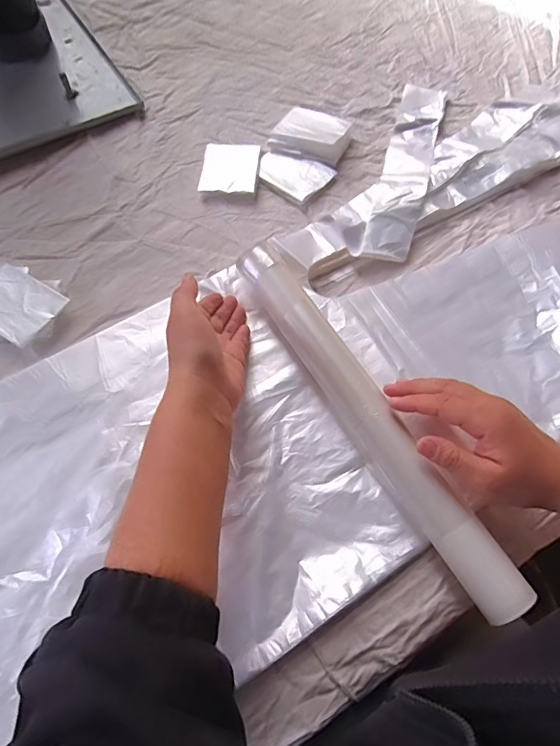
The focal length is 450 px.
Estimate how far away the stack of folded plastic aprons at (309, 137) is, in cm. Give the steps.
Opposite edges: (275, 126), (348, 146)
Real size ≈ 8.9 cm
Apparent size = √((348 − 275)² + (146 − 126)²) = 76 px
Depth = focal length × real size / apparent size = 450 × 8.9 / 76 = 52.7 cm
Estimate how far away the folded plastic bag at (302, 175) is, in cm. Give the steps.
Opposite edges: (261, 157), (329, 184)
Real size ≈ 8.4 cm
Apparent size = √((329 − 261)² + (184 − 157)²) = 73 px
Depth = focal length × real size / apparent size = 450 × 8.4 / 73 = 51.8 cm
